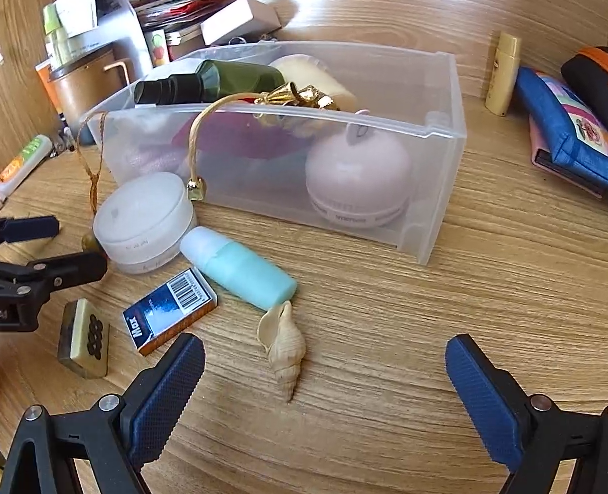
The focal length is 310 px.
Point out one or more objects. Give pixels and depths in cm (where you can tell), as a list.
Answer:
- seashell (284, 347): 11.8 cm
- mahjong tile (82, 340): 11.4 cm
- yellow tube (504, 73): 24.5 cm
- clear plastic bin (449, 132)
- blue pouch (583, 132)
- white round jar (144, 222): 15.5 cm

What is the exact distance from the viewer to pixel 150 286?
0.162 m

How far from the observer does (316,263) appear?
0.538ft

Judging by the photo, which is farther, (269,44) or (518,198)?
(269,44)

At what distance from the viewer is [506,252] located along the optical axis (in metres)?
0.158

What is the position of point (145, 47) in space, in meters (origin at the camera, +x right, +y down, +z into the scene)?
(-0.193, -0.238, 0.276)

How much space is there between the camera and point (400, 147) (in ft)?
0.374

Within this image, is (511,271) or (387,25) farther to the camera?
(387,25)

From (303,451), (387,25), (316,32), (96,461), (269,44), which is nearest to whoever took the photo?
(96,461)

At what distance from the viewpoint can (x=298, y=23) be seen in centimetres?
32.5

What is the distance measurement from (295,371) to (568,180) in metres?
0.277

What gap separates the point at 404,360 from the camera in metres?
0.124

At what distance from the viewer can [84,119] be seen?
17.8 centimetres

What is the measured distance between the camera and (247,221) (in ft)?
0.624

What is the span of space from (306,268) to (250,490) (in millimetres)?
112

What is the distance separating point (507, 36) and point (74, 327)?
429mm

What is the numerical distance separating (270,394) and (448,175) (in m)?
0.117

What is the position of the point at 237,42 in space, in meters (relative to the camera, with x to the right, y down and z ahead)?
(-0.084, -0.244, 0.306)
